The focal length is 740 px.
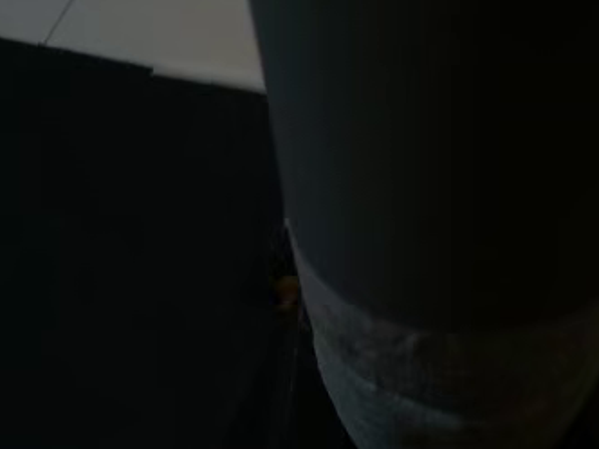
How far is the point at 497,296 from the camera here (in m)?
0.052

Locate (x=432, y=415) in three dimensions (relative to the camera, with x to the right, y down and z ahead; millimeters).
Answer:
(11, 15, 58)

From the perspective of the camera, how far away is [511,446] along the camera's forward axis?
0.060 meters

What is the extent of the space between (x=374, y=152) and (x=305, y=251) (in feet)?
0.043

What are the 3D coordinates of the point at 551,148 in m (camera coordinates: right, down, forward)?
(0.016, -0.005, 0.044)

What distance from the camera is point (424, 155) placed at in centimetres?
4.6

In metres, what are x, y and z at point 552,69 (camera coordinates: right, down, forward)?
(0.015, -0.009, 0.041)

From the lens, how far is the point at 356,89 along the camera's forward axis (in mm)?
46

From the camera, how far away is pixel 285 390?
0.071 m

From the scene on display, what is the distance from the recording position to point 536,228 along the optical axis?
0.048 m

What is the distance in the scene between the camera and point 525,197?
0.153ft

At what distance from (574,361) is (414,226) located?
19mm

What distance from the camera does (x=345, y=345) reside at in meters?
0.058

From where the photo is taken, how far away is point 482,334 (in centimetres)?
5.4
